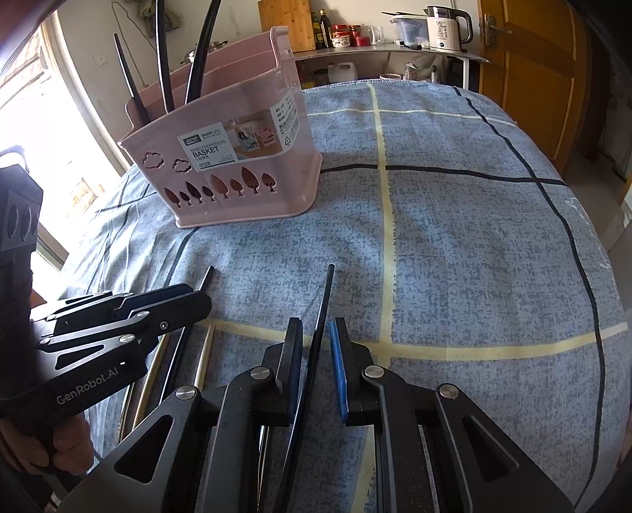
[request] Going by depth from the camera, is the surface at [426, 343] the nearer one relative to the surface at [333, 99]? Yes or no?
[reply] yes
[request] Which is nearer to the camera, would you say: the surface at [369, 184] or the surface at [136, 208]? Answer in a sentence.
[reply] Between the surface at [369, 184] and the surface at [136, 208], the one more in the foreground is the surface at [369, 184].
[request] In three-dimensional space, how far apart are the surface at [176, 195] and the surface at [426, 343]? Round it. Answer in a sentence.
[reply] The real-world distance between the surface at [176, 195] and the surface at [426, 343] is approximately 9 inches.
[request] Is the distance from the camera to the surface at [313, 184] greater than the distance to the surface at [368, 60]? Yes or no?
[reply] no
[request] Give the depth of the surface at [176, 195] relative to the camera. Round it. Answer in a sentence.
[reply] Along the camera's viewing axis, the surface at [176, 195] is 7 inches out.
